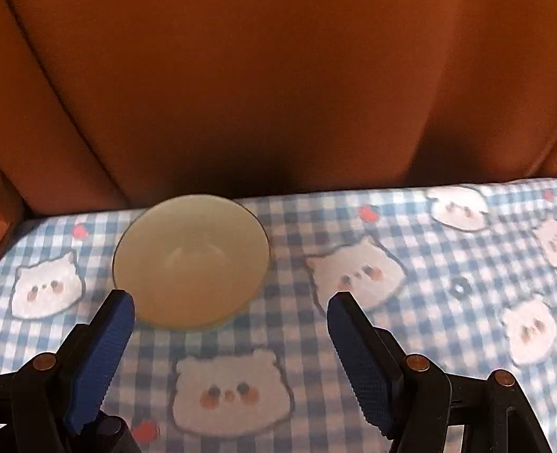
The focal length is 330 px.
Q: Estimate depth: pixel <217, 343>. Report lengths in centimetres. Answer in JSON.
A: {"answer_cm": 26.5}
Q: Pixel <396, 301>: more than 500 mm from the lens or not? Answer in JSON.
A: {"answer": false}
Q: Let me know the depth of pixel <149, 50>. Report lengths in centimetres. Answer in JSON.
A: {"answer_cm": 20.4}
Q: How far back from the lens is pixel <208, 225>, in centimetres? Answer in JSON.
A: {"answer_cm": 27.8}
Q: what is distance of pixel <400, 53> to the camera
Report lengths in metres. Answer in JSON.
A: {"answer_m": 0.237}
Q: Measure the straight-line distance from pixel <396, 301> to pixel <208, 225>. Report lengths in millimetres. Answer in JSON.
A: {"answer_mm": 191}
